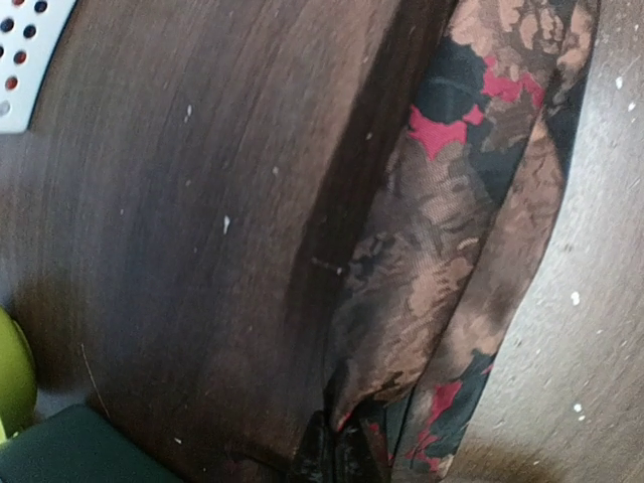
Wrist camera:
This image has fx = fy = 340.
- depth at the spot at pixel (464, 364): 0.105 meters
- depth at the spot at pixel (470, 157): 0.096 meters
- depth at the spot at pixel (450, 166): 0.098 meters
